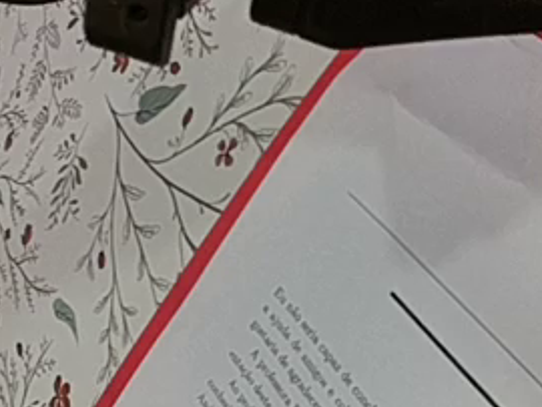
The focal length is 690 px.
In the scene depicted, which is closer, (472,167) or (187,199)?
(472,167)

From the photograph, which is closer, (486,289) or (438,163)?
(486,289)

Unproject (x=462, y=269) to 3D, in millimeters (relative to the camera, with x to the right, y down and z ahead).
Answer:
(48, 16, 167)

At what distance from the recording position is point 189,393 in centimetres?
22.6

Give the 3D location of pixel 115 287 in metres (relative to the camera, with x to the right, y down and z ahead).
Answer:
(-0.064, 0.033, 0.275)

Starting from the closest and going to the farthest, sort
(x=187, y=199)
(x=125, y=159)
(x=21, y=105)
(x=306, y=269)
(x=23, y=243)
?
(x=306, y=269), (x=187, y=199), (x=125, y=159), (x=23, y=243), (x=21, y=105)

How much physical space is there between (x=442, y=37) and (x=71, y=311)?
0.751ft

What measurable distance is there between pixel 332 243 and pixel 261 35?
0.325 feet

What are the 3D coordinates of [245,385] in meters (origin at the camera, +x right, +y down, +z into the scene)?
(-0.008, 0.056, 0.207)

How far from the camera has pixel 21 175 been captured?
373mm

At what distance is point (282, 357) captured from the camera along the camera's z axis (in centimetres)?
20.0

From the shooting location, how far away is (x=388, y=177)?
0.19m

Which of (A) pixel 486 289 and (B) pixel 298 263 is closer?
(A) pixel 486 289

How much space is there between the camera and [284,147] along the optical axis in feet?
0.76

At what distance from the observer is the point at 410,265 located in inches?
6.97

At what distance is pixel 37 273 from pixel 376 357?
21.0 centimetres

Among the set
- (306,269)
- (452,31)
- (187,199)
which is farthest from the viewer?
(187,199)

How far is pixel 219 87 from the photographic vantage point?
267mm

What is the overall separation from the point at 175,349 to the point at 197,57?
12.2cm

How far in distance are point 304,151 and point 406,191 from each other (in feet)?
0.15

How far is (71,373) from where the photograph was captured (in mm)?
283

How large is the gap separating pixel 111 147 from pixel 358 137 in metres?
0.14

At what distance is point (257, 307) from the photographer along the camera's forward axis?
214 millimetres
